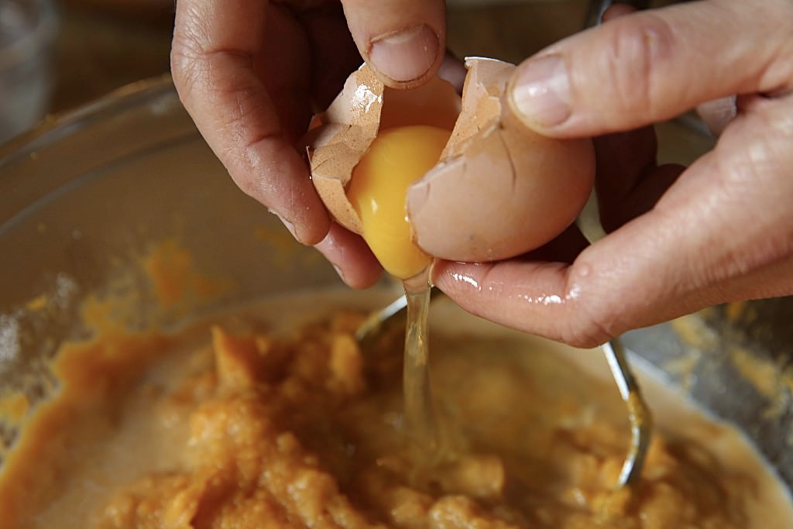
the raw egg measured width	4.7 centimeters
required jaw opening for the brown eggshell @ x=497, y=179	4.3 centimeters
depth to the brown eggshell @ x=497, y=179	28.1 centimeters
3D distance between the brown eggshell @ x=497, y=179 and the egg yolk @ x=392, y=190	3.0 centimeters
